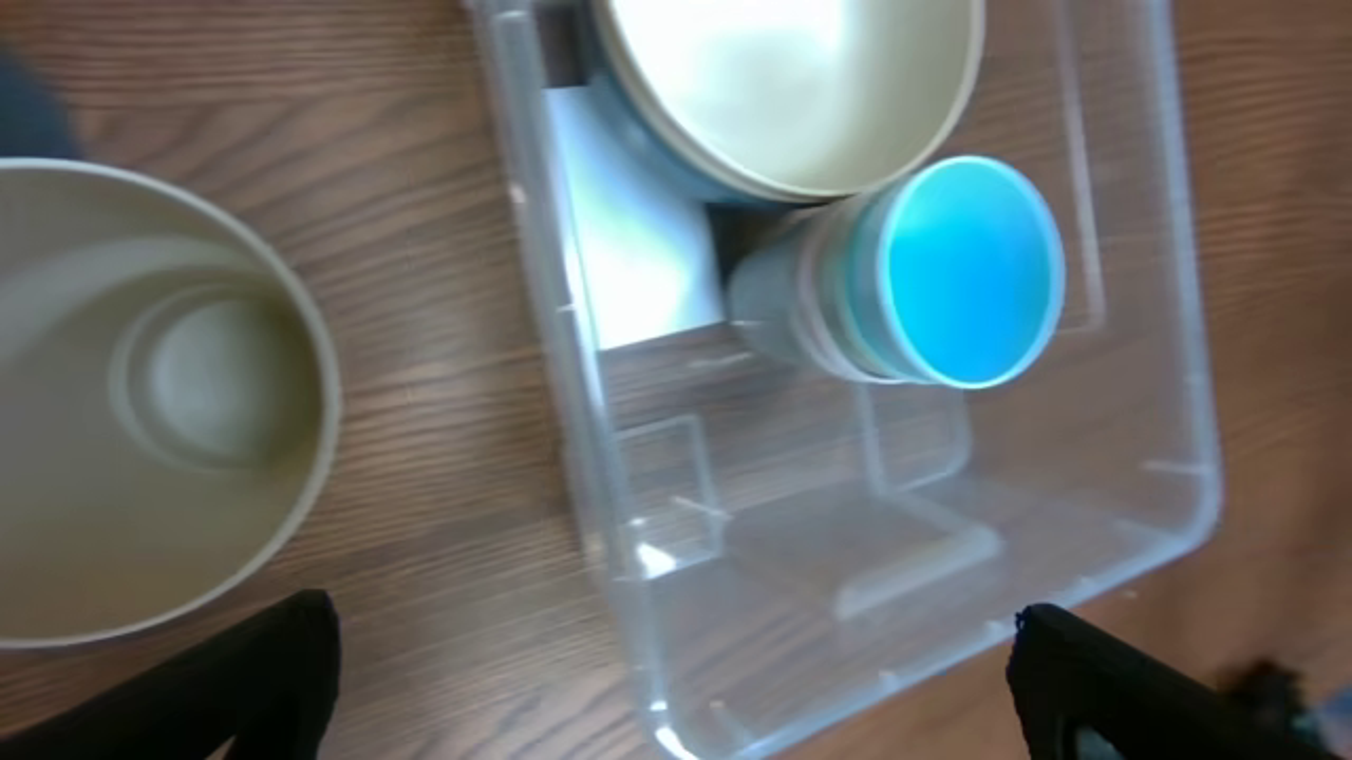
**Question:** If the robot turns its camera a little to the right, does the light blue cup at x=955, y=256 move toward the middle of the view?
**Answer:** yes

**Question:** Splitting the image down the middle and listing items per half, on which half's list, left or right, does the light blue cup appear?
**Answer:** right

